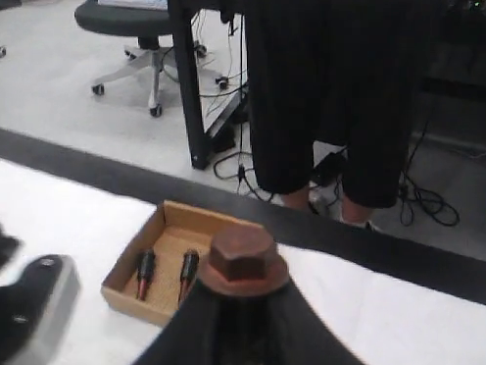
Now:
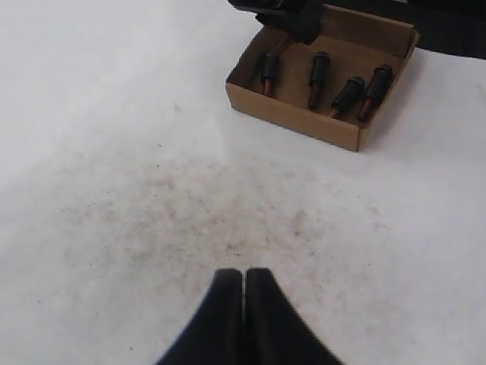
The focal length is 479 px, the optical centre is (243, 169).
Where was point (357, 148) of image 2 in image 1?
hidden
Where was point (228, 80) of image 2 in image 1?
[103, 284]
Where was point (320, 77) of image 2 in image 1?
[189, 274]
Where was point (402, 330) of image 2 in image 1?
out of view
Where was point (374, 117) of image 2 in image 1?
hidden
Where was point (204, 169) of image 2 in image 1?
out of view
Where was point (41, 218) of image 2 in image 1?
out of view
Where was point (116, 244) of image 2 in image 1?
out of view
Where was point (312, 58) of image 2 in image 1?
[183, 254]
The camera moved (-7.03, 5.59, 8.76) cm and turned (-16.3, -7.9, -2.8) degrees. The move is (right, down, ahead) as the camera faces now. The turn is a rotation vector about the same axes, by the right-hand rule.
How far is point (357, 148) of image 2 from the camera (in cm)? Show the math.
Match in image 1: hidden, so can't triangulate
Depth by eye: about 48.2 cm
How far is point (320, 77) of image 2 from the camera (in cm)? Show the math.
Match in image 1: (189, 274)
Lens distortion: small
Corrected for the turn = (189, 274) rotated by (16.3, 7.9, 2.8) degrees = (254, 135)
Disparity in x = 254 - 320 = -66 px
Pixels from centre = 254 - 243 = 11 px
Depth = (focal length * move right - pixels from centre * move ahead) / disparity = (479 * (-7.03) - 11 * 8.76) / (-66) = (-3367.37 - 96.36) / (-66) = -3463.73 / (-66) = 52.5 cm
